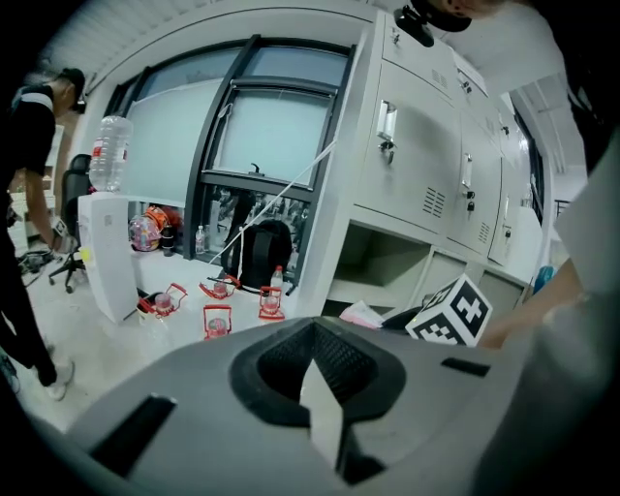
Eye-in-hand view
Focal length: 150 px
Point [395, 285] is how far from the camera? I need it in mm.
457 mm.
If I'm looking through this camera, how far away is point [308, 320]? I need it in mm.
100 mm.
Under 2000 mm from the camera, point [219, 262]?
Yes.
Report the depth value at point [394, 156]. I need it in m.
0.267 m.
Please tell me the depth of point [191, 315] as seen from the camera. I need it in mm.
473 mm.
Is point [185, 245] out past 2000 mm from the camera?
No.
